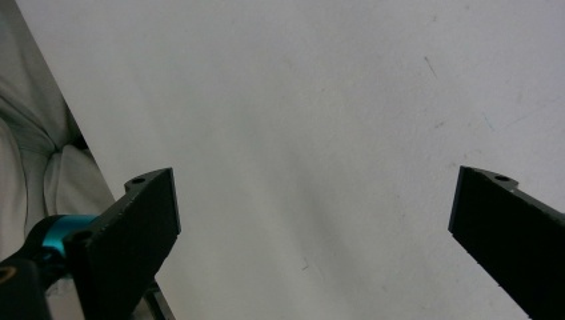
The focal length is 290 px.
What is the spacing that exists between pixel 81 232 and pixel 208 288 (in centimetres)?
15.7

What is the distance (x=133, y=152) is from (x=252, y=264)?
0.382 ft

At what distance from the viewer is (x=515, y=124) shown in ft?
0.603

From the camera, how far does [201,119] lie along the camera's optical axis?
20.5cm

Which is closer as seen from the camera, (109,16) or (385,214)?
(385,214)

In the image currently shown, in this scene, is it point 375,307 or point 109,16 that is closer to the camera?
point 375,307

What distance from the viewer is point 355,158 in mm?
194

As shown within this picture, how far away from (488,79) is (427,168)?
0.070 m

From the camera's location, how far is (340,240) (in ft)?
0.632

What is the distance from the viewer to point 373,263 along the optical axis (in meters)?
0.190

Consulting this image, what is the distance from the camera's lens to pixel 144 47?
8.30 inches

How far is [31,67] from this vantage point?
1.171 feet

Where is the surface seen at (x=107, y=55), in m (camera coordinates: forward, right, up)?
(0.214, -0.130, 0.077)

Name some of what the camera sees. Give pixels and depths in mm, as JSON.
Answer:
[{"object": "white tabletop", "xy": [320, 100], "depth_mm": 197}]

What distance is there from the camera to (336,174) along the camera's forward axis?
0.194 m

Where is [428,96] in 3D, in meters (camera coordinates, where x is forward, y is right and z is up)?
(0.190, 0.096, 0.041)

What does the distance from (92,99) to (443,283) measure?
276 millimetres
